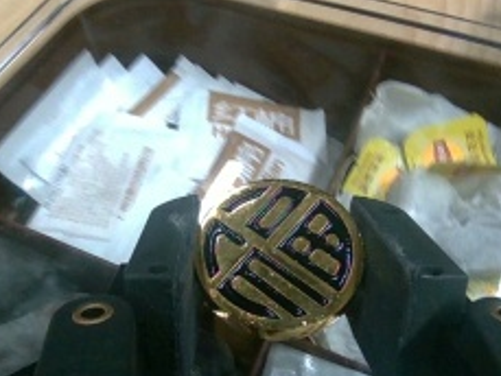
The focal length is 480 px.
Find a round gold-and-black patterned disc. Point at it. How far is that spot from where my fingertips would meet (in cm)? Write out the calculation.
Where the fingertips would meet: at (270, 252), depth ≈ 11.4 cm
Round gold-and-black patterned disc: at (278, 243), depth ≈ 9.4 cm
Ahead = object depth - fingertip depth = 9.4 - 11.4 = -2.0 cm
Right of the fingertips ≈ 0.0 cm
Down from the fingertips ≈ -0.3 cm
Straight-line distance = √(ahead² + right² + down²) = √((-2.0)² + 0.0² + (-0.3)²) = 2.0 cm
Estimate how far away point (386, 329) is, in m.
0.082
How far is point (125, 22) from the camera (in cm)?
21.5
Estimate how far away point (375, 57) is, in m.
0.194
